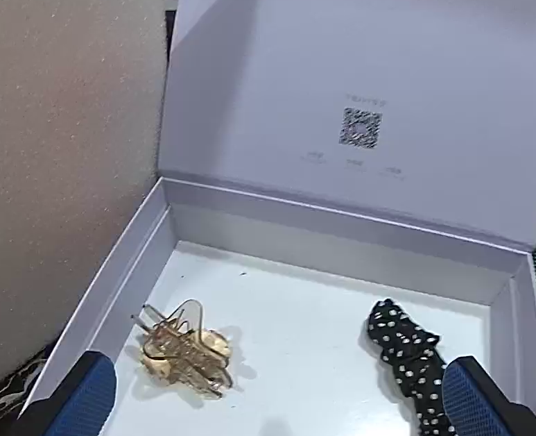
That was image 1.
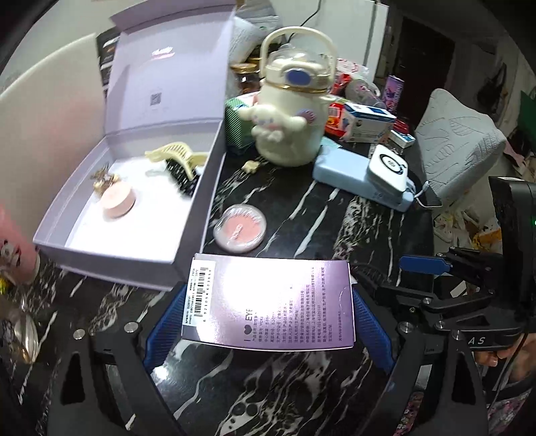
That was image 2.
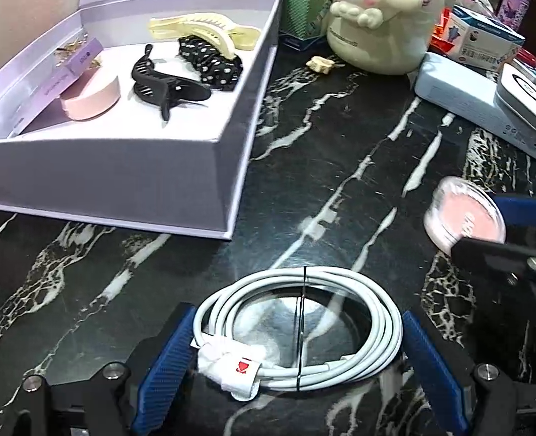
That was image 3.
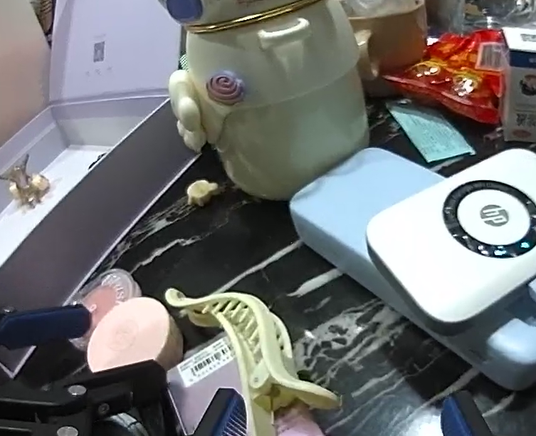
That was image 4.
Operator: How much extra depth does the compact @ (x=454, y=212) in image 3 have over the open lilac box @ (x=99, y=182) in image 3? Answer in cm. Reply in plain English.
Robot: Behind the open lilac box @ (x=99, y=182) in image 3, at a greater camera distance, sits the compact @ (x=454, y=212) in image 3, by 2.6cm.
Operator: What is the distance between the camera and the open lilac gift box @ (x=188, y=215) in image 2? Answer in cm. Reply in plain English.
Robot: The open lilac gift box @ (x=188, y=215) in image 2 sits 15.6cm from the camera.
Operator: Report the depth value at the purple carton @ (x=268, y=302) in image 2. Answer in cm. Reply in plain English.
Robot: From the look of it, the purple carton @ (x=268, y=302) in image 2 is 10.0cm from the camera.
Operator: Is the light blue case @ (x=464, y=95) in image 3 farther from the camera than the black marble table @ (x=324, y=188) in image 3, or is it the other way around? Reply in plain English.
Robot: Of the pair the light blue case @ (x=464, y=95) in image 3 and the black marble table @ (x=324, y=188) in image 3, the one farther out is the light blue case.
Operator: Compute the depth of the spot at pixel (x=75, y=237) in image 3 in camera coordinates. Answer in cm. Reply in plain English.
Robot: The estimated depth of the spot at pixel (x=75, y=237) in image 3 from the camera is 14.4cm.
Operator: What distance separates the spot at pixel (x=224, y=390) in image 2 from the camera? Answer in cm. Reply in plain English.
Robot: The estimated depth of the spot at pixel (x=224, y=390) in image 2 from the camera is 12.4cm.
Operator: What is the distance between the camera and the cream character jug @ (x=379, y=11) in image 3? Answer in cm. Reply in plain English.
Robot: The cream character jug @ (x=379, y=11) in image 3 appears at a camera distance of 18.3cm.
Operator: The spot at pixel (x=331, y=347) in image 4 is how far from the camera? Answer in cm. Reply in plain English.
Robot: The spot at pixel (x=331, y=347) in image 4 sits 19.3cm from the camera.
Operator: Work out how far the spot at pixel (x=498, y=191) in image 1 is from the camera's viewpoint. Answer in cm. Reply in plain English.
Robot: The distance from the camera to the spot at pixel (x=498, y=191) in image 1 is 20.1cm.
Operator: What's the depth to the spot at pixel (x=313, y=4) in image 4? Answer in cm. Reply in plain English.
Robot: The spot at pixel (x=313, y=4) in image 4 is at a depth of 20.2cm.
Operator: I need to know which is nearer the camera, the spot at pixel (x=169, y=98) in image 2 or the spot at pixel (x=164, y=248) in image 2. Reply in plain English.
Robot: Checking the spot at pixel (x=169, y=98) in image 2 against the spot at pixel (x=164, y=248) in image 2, the one with less depth is the spot at pixel (x=164, y=248) in image 2.
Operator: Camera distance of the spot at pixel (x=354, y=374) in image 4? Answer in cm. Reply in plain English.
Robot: The depth of the spot at pixel (x=354, y=374) in image 4 is 17.9cm.
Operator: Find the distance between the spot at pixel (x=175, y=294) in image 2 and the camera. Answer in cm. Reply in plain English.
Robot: The spot at pixel (x=175, y=294) in image 2 has a depth from the camera of 9.3cm.
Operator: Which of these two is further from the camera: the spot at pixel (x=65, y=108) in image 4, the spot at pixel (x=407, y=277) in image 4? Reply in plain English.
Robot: Looking at the spot at pixel (x=65, y=108) in image 4 and the spot at pixel (x=407, y=277) in image 4, the one further back is the spot at pixel (x=65, y=108) in image 4.
